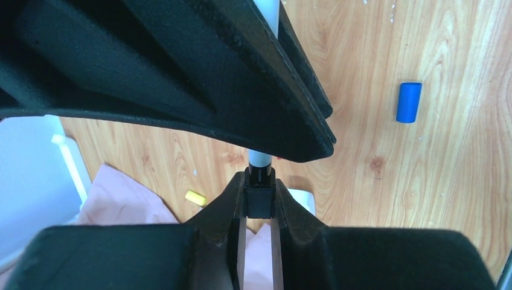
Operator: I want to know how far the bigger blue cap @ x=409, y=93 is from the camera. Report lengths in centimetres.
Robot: 20.5
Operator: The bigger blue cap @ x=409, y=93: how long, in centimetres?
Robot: 3.2
